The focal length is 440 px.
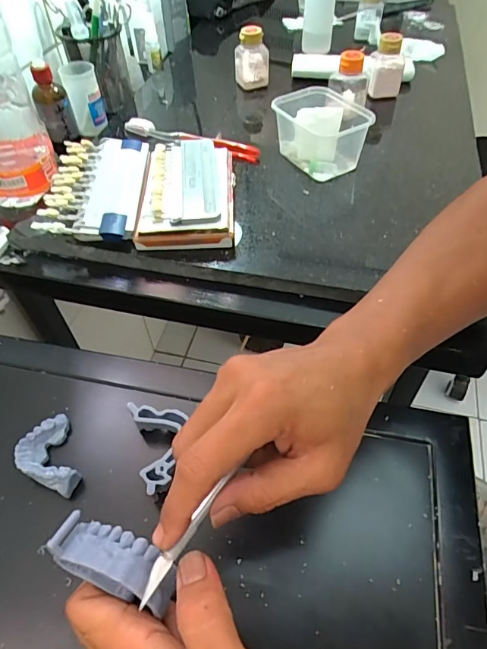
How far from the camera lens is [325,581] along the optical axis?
1.009 feet

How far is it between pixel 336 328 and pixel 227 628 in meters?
0.184

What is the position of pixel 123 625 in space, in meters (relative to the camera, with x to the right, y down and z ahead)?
(-0.061, 0.153, 0.220)

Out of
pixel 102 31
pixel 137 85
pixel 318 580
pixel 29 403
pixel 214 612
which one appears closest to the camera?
pixel 214 612

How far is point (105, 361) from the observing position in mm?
426

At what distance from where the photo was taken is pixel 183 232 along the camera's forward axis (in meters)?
0.414

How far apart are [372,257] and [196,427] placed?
0.258m

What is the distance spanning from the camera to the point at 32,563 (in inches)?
12.52

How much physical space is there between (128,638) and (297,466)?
11.9 cm

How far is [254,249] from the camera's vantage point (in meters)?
0.423

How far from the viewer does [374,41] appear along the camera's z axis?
2.439ft

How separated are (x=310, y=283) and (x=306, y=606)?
250 mm

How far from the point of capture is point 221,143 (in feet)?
1.693

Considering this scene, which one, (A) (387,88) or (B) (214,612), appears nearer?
(B) (214,612)

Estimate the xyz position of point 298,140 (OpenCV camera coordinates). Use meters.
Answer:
(0.063, -0.210, 0.496)

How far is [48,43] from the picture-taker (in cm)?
65.7

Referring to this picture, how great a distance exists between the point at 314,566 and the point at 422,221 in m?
0.335

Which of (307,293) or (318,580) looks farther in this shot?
(307,293)

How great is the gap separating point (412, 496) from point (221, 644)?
0.206m

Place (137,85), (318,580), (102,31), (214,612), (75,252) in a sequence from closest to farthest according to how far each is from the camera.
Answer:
(214,612) < (318,580) < (75,252) < (102,31) < (137,85)

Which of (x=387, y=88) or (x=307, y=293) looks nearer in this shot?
(x=307, y=293)

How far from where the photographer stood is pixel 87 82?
58.3 cm

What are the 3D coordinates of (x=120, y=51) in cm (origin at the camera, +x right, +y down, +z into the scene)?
(-18.0, -39.8, 63.5)
